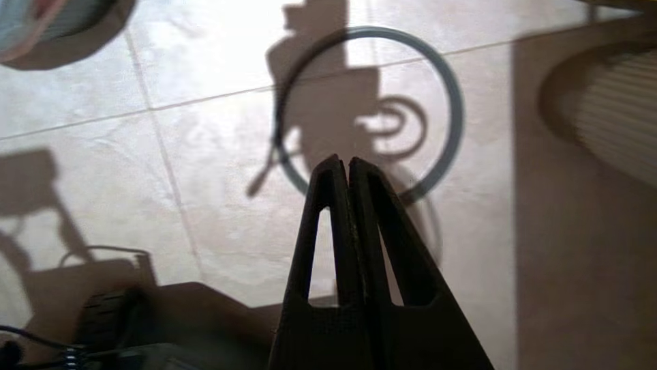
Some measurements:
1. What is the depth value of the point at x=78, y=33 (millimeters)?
About 528 mm
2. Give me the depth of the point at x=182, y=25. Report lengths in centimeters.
About 55 cm
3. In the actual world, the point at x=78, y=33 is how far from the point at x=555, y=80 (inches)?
About 24 in
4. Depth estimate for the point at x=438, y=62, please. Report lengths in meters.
About 0.58 m
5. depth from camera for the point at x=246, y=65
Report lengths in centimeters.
About 57 cm
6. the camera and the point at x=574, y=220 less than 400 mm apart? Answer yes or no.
No
